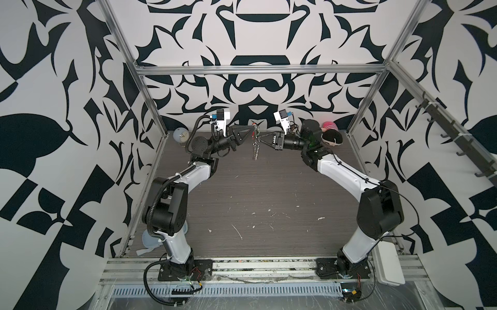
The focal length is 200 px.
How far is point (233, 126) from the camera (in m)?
0.71
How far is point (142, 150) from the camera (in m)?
1.01
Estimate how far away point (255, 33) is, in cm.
84.8
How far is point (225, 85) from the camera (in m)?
1.05
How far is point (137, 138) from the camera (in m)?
1.00
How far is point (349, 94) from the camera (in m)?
1.10
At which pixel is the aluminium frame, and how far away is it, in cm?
(143, 69), 95.1 cm
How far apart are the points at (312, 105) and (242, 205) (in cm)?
70.4
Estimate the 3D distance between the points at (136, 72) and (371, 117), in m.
1.25
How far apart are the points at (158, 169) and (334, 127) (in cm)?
105.3
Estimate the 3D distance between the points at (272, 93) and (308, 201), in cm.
60.2
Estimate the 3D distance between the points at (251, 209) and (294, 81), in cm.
69.6
